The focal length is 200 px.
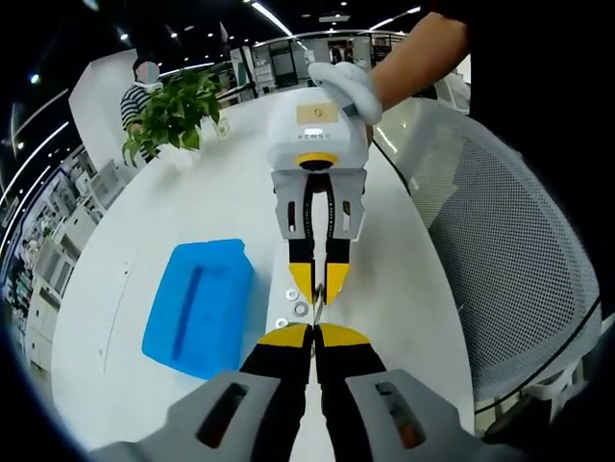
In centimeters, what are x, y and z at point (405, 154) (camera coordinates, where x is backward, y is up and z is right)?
(-36.0, 15.7, 19.1)

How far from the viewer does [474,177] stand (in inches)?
8.79

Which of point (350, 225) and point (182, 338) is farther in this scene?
point (182, 338)

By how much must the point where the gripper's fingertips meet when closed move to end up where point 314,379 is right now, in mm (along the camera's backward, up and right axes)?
(-50, -91, -1)

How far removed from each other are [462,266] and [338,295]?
183 millimetres

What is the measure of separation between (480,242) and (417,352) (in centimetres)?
16.6

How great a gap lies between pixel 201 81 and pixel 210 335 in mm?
707

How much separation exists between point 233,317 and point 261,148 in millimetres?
498

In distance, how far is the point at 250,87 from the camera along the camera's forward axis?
153.0 cm

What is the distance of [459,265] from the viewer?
0.233 metres

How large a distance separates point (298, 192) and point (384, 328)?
0.544 feet

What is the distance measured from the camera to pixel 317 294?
204 mm

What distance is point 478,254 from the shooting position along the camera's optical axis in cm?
20.1

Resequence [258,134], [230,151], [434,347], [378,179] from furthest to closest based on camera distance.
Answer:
[258,134]
[230,151]
[378,179]
[434,347]

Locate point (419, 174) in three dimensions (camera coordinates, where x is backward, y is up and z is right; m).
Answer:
(-0.345, 0.111, 0.210)

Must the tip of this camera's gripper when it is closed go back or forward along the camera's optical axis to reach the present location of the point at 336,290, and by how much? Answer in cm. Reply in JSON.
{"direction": "forward", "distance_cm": 7.1}

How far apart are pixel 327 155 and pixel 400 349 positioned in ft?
0.642

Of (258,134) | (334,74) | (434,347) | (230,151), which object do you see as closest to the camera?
(334,74)

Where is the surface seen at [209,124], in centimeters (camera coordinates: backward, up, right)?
(-106.8, 69.5, -66.1)

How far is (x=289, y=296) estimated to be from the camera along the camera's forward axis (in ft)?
0.773

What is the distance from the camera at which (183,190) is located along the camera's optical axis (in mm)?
486

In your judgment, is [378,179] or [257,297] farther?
[378,179]

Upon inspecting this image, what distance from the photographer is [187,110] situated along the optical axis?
1.428ft

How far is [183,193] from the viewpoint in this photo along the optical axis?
46.9cm

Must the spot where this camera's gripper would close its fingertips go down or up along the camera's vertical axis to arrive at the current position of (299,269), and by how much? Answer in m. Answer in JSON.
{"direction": "up", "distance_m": 0.024}

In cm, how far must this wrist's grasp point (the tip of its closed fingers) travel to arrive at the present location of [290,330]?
2.4

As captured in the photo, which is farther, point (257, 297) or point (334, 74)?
point (257, 297)
